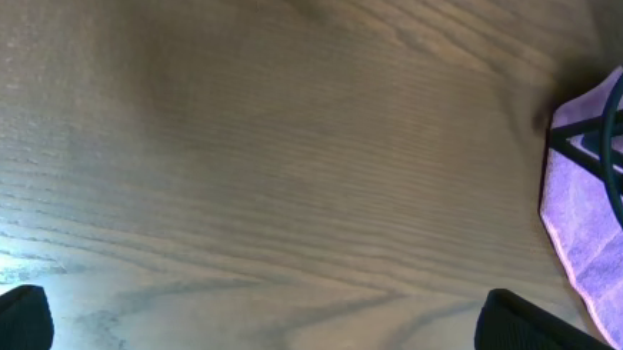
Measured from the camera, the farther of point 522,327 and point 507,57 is point 507,57.
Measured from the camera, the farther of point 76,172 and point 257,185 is point 257,185.
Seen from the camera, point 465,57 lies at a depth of 371 millimetres.
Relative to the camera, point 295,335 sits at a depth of 323 millimetres.
